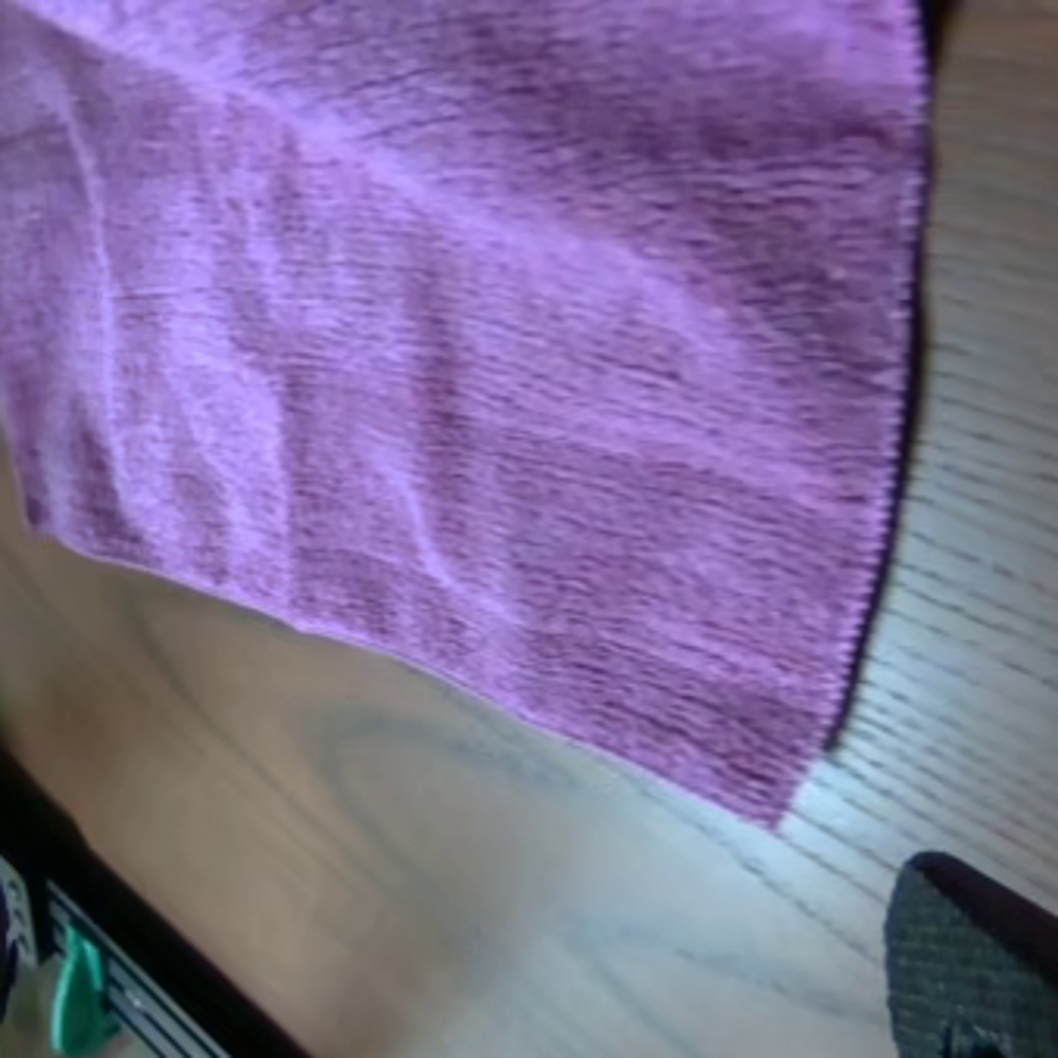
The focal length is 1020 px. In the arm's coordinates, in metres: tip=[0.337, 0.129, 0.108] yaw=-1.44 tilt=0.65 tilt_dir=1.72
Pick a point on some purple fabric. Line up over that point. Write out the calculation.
Purple fabric: at (447, 263)
Where the gripper would land: (841, 530)
Gap right in the image ≈ -0.091 m
Gap up in the image ≈ 0.037 m
Image right, in the arm's axes = (cos(yaw), sin(yaw)) = (cos(-1.44), sin(-1.44)) = (0.130, -0.991)
Image up, in the arm's axes = (-sin(yaw), cos(yaw)) = (0.991, 0.130)
Move = gap right * image right + gap up * image up = -0.091 * (0.130, -0.991) + 0.037 * (0.991, 0.130) = (0.025, 0.095) m
Target = tip + move = (0.337, 0.129) + (0.025, 0.095) = (0.362, 0.224) m
Distance to move = sqrt(0.025^2 + 0.095^2) = 0.098 m
Lined up to begin with (within 0.02 m)? 0.098 >= 0.02, so no
